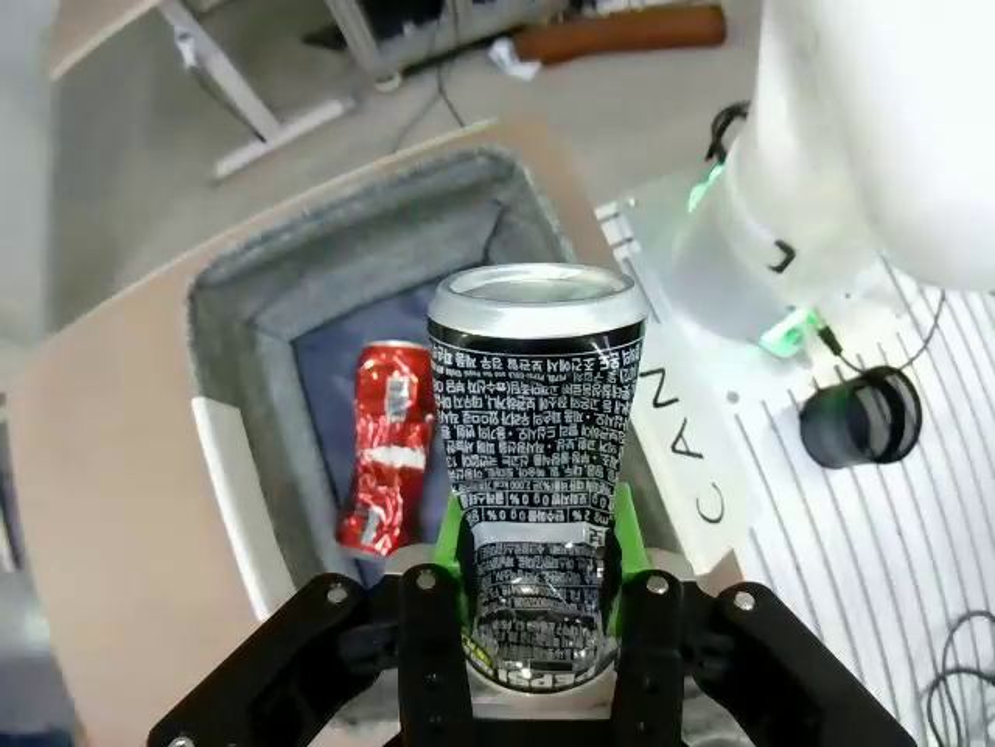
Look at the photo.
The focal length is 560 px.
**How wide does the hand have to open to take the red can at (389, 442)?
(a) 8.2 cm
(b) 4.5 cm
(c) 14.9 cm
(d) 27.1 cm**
b

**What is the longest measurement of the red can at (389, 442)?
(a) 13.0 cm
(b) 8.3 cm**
a

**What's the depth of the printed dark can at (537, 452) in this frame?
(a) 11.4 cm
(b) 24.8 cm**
a

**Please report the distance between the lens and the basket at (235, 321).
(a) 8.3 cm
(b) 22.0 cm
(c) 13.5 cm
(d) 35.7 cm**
d

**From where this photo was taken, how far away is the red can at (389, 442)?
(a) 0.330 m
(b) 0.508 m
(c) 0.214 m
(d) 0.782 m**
a

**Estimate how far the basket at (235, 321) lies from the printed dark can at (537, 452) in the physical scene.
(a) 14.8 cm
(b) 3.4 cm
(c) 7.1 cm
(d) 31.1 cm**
d

